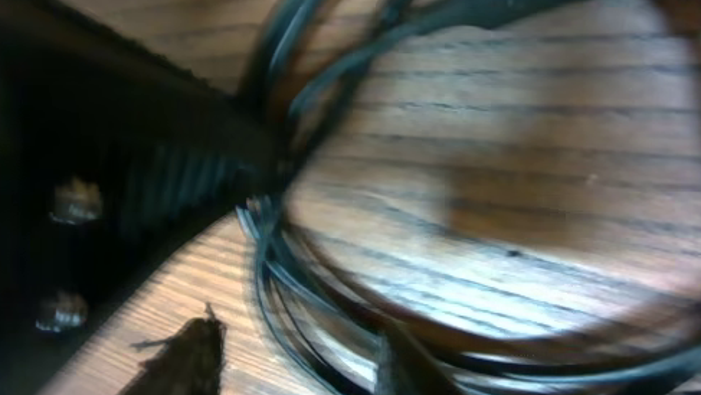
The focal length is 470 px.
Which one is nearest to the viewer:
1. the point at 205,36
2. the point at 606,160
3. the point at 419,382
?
the point at 419,382

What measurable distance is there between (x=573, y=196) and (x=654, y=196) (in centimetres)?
1.4

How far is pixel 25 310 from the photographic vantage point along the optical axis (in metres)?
0.06

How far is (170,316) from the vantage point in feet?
0.53

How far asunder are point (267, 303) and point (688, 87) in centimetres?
11.6

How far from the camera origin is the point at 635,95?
0.310ft

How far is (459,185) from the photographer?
11.2 centimetres

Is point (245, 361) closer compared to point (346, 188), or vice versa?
point (346, 188)

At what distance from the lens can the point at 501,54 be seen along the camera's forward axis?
100 millimetres

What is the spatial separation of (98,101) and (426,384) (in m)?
0.06

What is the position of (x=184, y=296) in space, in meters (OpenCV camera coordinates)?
(-0.057, 0.034, 0.157)

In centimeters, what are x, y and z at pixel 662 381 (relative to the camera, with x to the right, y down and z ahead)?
(6.8, 4.0, 11.1)

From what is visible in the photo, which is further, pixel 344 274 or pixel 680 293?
pixel 344 274

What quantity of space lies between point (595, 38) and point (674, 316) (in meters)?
0.06

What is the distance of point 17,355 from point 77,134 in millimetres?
35

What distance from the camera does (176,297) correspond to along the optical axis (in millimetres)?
159

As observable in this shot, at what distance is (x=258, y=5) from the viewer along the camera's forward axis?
0.11 meters

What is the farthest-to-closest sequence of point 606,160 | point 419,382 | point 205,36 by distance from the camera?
1. point 205,36
2. point 606,160
3. point 419,382

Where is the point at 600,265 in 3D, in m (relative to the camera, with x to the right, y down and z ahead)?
(0.054, 0.015, 0.107)

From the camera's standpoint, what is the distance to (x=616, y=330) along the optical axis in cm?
11.1

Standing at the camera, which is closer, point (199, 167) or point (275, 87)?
point (199, 167)

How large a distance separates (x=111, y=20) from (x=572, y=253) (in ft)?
0.46

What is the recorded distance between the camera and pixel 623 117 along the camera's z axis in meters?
0.10
